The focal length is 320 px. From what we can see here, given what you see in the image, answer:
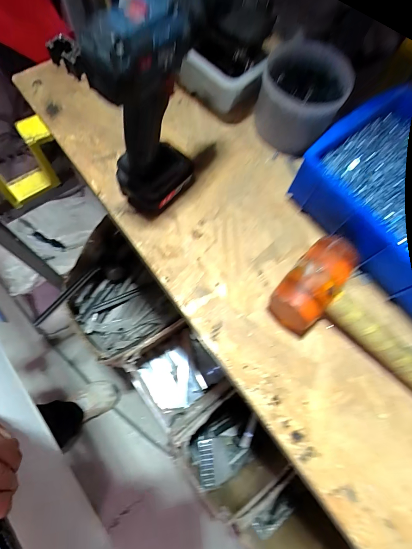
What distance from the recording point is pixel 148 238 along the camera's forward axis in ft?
1.342

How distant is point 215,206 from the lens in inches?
17.00

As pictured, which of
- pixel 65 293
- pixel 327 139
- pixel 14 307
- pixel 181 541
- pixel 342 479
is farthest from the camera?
pixel 14 307

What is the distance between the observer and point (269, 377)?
1.195 feet

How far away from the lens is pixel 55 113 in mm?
465

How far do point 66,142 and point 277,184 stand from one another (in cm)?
31.0

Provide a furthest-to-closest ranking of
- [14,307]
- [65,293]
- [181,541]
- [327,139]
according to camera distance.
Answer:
1. [14,307]
2. [181,541]
3. [65,293]
4. [327,139]

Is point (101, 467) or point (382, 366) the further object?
point (101, 467)

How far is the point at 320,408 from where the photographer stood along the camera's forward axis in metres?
0.359

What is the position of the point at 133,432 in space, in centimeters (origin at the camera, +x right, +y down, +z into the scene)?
(-26.4, 57.4, 114.8)

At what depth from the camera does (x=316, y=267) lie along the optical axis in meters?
0.348

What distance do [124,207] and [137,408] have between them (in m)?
0.961

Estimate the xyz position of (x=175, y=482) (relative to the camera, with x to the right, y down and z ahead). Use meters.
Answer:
(-0.105, 0.718, 1.088)

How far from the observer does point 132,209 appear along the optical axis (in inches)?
16.71

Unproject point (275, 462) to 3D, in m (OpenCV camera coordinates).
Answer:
(0.190, 0.514, 0.863)

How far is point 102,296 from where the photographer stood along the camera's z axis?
959 millimetres

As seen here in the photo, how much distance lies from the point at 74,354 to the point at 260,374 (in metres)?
1.055

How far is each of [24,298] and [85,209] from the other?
1.447 feet

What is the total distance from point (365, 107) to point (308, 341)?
0.979 ft

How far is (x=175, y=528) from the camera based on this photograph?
1.062 m

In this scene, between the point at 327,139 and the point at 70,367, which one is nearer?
the point at 327,139

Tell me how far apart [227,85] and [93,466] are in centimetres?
122.8
